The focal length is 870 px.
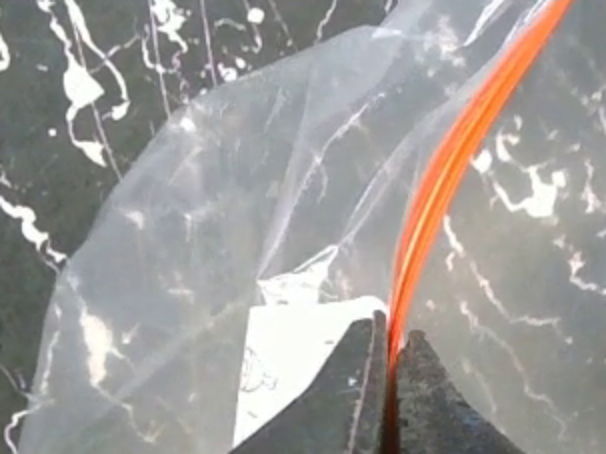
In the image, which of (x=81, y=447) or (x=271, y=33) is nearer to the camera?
(x=81, y=447)

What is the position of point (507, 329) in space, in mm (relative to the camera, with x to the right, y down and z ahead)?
(84, 42, 348)

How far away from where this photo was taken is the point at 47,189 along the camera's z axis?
0.366m

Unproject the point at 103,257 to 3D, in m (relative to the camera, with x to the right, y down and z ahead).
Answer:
(-0.079, 0.012, 0.360)

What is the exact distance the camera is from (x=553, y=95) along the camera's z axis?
0.372 meters

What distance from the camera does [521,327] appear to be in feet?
1.140

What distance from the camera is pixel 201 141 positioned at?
371mm

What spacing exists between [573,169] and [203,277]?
0.164 m

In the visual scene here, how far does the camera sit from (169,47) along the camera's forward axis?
1.250ft

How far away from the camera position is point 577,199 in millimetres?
360

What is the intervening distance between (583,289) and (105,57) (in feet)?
0.737

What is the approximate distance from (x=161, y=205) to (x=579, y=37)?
0.197 m

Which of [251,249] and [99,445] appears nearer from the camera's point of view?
[99,445]

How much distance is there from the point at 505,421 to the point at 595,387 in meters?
0.040

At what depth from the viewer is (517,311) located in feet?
1.147

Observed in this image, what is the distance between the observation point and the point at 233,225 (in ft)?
1.223

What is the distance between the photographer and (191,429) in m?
0.356

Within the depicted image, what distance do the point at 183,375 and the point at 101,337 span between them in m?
0.036

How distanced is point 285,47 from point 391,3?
0.052m

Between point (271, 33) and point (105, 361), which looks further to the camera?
point (271, 33)

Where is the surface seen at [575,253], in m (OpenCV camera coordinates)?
(0.115, 0.011, 0.355)
